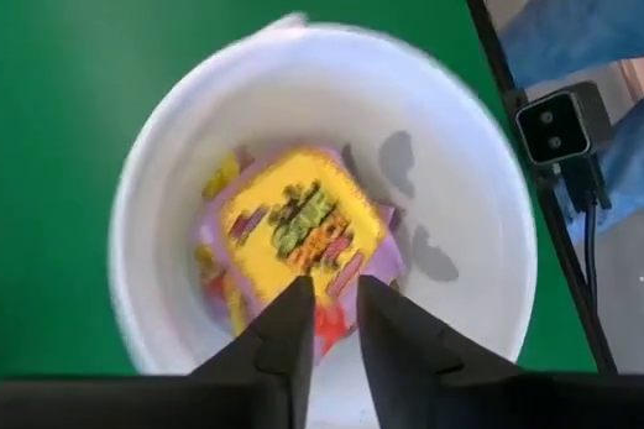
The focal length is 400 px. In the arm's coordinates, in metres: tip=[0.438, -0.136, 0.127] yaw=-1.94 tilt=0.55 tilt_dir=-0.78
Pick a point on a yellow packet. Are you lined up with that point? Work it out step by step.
Yellow packet: at (300, 229)
Going straight down, the gripper lands at: (267, 291)
Error right in the picture ~ 0.004 m
Error up in the picture ~ 0.027 m
Picture right, in the arm's axes = (cos(yaw), sin(yaw)) = (cos(-1.94), sin(-1.94)) = (-0.361, -0.933)
Picture up, in the arm's axes = (-sin(yaw), cos(yaw)) = (0.933, -0.361)
Move = error right * picture right + error up * picture up = 0.004 * (-0.361, -0.933) + 0.027 * (0.933, -0.361) = (0.024, -0.013) m
Goal = tip + move = (0.438, -0.136) + (0.024, -0.013) = (0.462, -0.149) m
Length of the move = sqrt(0.024**2 + (-0.013)**2) = 0.027 m
Lined up (within 0.02 m)? 0.027 >= 0.02, so no
